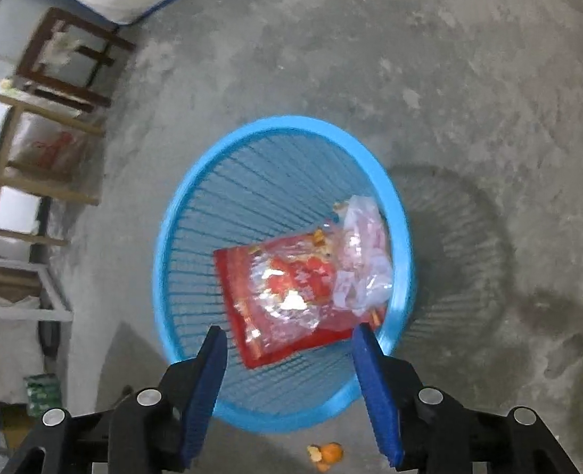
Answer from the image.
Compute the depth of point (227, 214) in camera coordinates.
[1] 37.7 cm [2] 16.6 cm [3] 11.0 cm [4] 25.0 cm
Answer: 1
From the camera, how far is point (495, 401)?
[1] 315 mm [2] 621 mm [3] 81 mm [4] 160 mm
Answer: 1
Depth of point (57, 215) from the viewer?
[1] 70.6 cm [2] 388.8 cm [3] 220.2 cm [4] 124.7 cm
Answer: 4
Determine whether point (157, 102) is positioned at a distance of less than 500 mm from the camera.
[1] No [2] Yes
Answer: 1
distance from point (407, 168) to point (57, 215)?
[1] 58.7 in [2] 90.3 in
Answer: 1
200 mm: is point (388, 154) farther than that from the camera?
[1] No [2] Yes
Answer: 2
